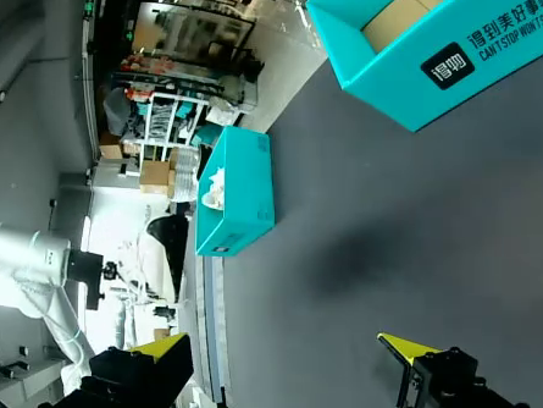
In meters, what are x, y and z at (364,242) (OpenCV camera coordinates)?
(0.147, 0.058, 0.384)

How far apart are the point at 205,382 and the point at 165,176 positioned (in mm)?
2307

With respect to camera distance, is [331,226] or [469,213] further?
[331,226]

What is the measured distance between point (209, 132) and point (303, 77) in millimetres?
2010

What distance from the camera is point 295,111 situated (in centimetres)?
65.1

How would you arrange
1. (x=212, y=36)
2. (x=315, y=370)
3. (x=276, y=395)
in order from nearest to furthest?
(x=315, y=370)
(x=276, y=395)
(x=212, y=36)

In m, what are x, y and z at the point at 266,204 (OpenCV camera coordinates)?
(-0.013, 0.001, 0.674)

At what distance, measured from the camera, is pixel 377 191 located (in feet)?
1.231

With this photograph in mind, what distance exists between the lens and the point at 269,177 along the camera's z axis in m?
0.713

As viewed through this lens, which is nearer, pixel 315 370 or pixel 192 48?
pixel 315 370

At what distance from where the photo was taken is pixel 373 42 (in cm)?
39.7

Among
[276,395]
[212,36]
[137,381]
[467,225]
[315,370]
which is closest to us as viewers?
[137,381]

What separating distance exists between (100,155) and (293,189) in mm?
5590

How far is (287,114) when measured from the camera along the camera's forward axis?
0.689 metres

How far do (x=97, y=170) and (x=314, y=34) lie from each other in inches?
188.72

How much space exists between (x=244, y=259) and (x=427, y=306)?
2.086ft

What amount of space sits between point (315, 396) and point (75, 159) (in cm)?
557.7

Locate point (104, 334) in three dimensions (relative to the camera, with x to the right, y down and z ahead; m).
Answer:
(-3.201, 2.262, 3.594)

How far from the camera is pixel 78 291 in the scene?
12.078 ft

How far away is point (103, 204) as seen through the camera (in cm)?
449.4

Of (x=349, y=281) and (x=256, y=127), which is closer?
(x=349, y=281)

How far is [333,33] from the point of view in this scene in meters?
0.334

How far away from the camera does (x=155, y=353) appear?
7.7cm
